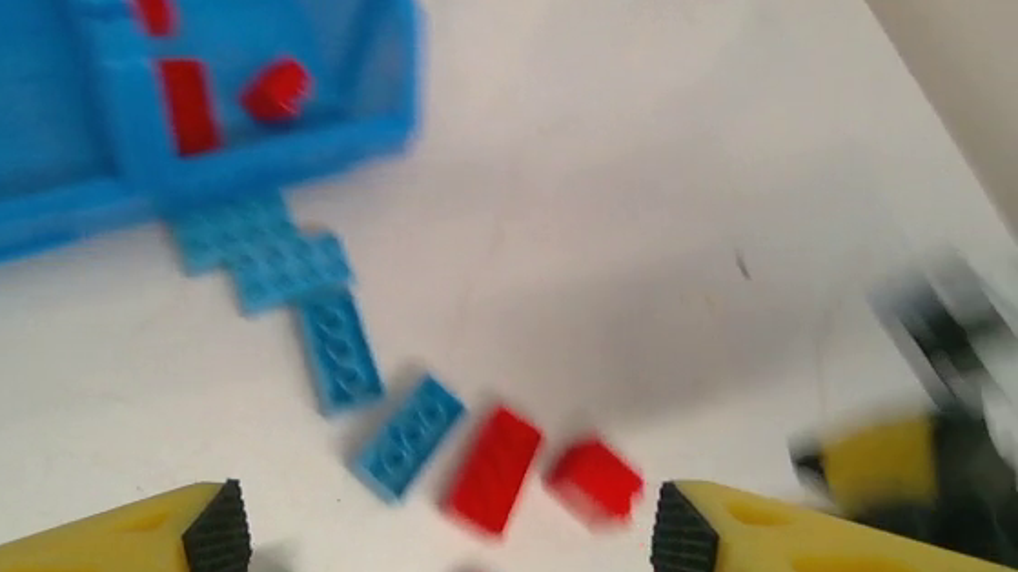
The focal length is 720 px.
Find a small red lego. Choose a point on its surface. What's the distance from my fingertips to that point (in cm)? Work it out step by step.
Where the fingertips would meet: pixel (448, 516), depth ~ 9.4 cm
Small red lego: pixel (594, 483), depth ~ 38.4 cm
Ahead = object depth - fingertip depth = 38.4 - 9.4 = 29.0 cm
Right of the fingertips ~ 8.4 cm
Down from the fingertips ~ 9.1 cm
Straight-line distance = sqrt(ahead**2 + right**2 + down**2) = sqrt(29.0**2 + 8.4**2 + 9.1**2) = 31.5 cm
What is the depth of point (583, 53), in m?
0.574
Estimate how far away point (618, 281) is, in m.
0.487
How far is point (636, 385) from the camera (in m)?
0.456
